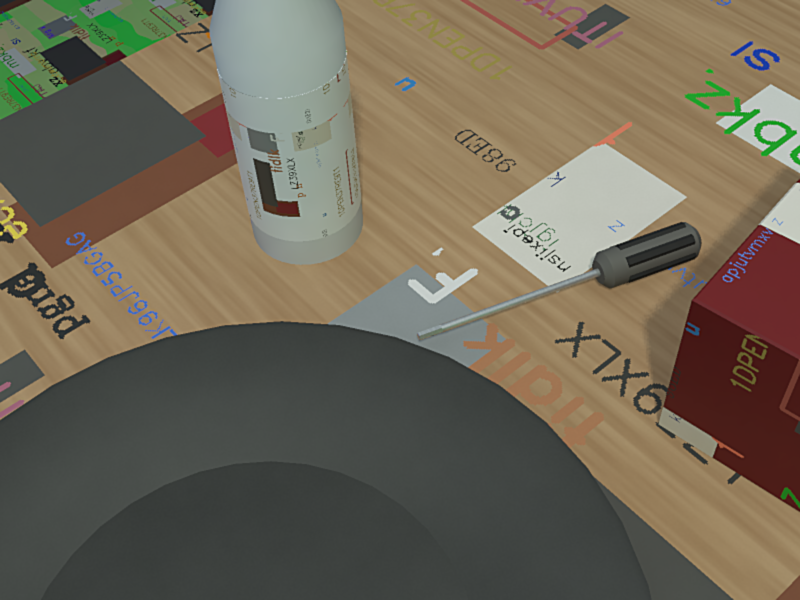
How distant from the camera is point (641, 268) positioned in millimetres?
429

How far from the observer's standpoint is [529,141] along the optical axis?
0.500m

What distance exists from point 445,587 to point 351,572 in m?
0.033

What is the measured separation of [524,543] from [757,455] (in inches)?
3.47

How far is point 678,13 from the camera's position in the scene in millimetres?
560

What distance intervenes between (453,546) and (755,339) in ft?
0.404

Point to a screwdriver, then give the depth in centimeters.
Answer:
(609, 268), 42.6 centimeters

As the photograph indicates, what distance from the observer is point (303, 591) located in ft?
1.159

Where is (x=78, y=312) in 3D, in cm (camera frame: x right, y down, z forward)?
(-13.7, 0.5, 44.3)

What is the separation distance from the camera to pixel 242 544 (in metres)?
0.365

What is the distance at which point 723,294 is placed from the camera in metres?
0.337

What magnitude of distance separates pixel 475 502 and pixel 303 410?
7.5 cm

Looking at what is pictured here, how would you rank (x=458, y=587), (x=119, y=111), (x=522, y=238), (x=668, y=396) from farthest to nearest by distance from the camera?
(x=119, y=111) > (x=522, y=238) > (x=668, y=396) > (x=458, y=587)

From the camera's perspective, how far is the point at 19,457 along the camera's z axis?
380 mm

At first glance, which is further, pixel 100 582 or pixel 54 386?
pixel 54 386

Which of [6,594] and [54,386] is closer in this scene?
[6,594]

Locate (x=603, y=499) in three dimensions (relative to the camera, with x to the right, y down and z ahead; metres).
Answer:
(0.070, 0.068, 0.356)

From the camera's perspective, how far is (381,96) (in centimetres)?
52.6
